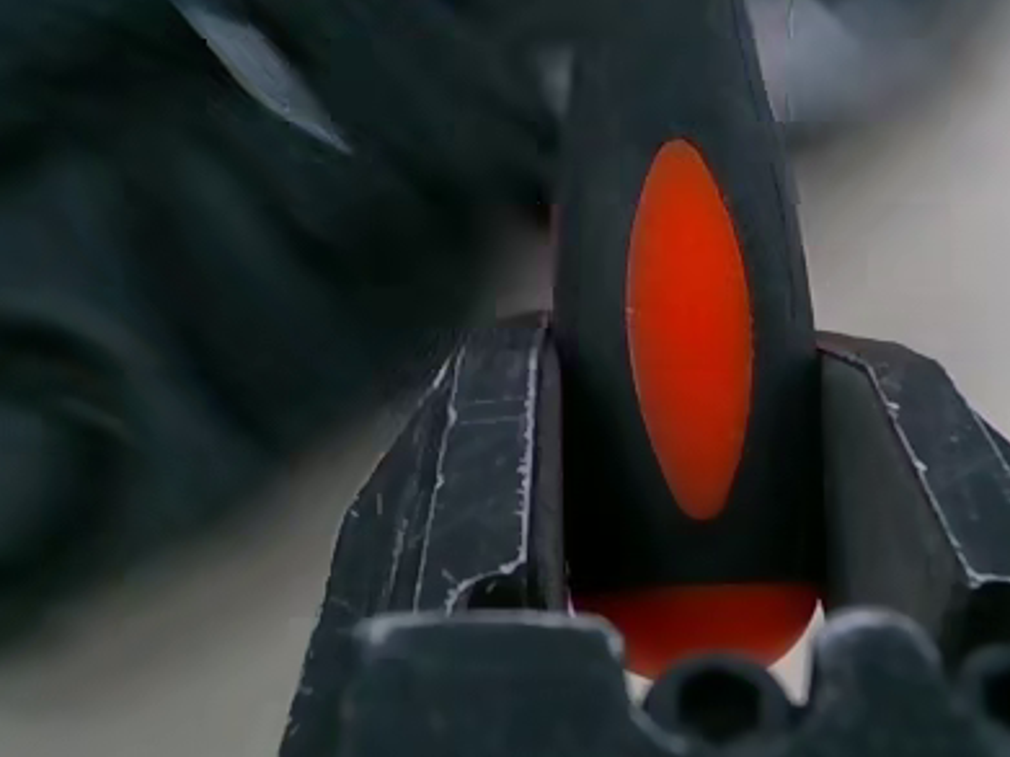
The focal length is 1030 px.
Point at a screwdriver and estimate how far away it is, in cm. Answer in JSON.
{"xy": [680, 290], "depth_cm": 9.0}
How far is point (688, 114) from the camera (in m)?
0.097
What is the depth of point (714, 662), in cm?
6.2
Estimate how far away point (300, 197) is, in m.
0.212
